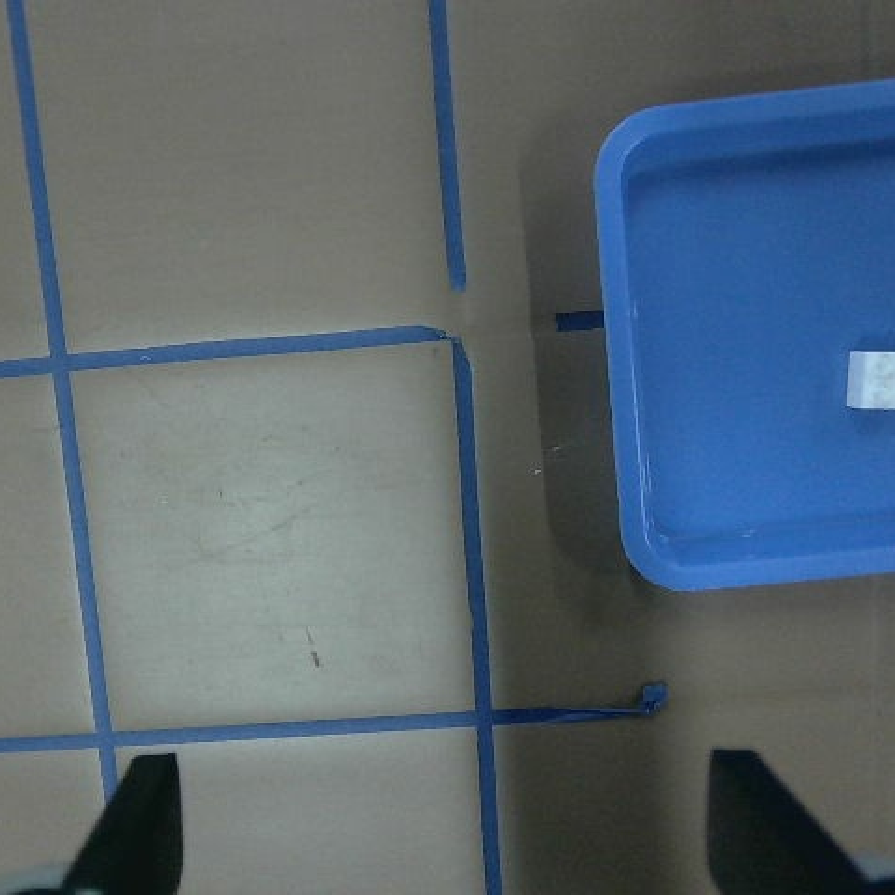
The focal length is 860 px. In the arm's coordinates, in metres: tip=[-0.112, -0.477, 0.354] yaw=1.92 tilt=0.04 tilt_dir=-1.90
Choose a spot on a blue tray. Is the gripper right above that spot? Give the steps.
Blue tray: pixel (789, 232)
Where the gripper would land: (426, 493)
Offset right in the picture ≈ 0.209 m
Offset up in the picture ≈ 0.148 m
Picture right, in the arm's axes = (cos(yaw), sin(yaw)) = (cos(1.92), sin(1.92)) = (-0.342, 0.940)
Picture up, in the arm's axes = (-sin(yaw), cos(yaw)) = (-0.940, -0.342)
Move = offset right * picture right + offset up * picture up = 0.209 * (-0.342, 0.940) + 0.148 * (-0.940, -0.342) = (-0.211, 0.146) m
Goal = tip + move = (-0.112, -0.477) + (-0.211, 0.146) = (-0.323, -0.331) m
Distance to move = sqrt((-0.211)^2 + 0.146^2) = 0.257 m
Lined up (within 0.02 m)? 0.257 >= 0.02, so no
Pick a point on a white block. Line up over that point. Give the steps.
White block: pixel (884, 377)
Where the gripper would land: (426, 493)
Offset right in the picture ≈ 0.257 m
Offset up in the picture ≈ 0.065 m
Picture right, in the arm's axes = (cos(yaw), sin(yaw)) = (cos(1.92), sin(1.92)) = (-0.342, 0.940)
Picture up, in the arm's axes = (-sin(yaw), cos(yaw)) = (-0.940, -0.342)
Move = offset right * picture right + offset up * picture up = 0.257 * (-0.342, 0.940) + 0.065 * (-0.940, -0.342) = (-0.149, 0.219) m
Goal = tip + move = (-0.112, -0.477) + (-0.149, 0.219) = (-0.261, -0.258) m
Distance to move = sqrt((-0.149)^2 + 0.219^2) = 0.265 m
Lined up before the move (within 0.02 m)? 0.265 >= 0.02, so no
